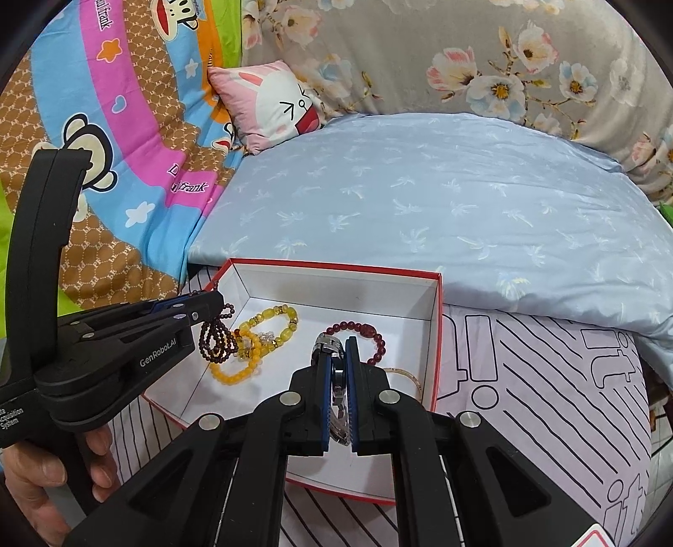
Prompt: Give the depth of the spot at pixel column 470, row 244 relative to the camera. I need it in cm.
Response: 28.1cm

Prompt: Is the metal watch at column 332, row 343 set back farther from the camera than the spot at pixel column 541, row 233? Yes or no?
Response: No

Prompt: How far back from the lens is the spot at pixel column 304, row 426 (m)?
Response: 0.070m

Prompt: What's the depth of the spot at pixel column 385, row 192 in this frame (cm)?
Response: 39.7cm

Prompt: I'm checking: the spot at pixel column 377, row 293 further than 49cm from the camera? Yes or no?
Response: No

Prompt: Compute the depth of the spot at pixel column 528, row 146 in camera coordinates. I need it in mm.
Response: 534mm

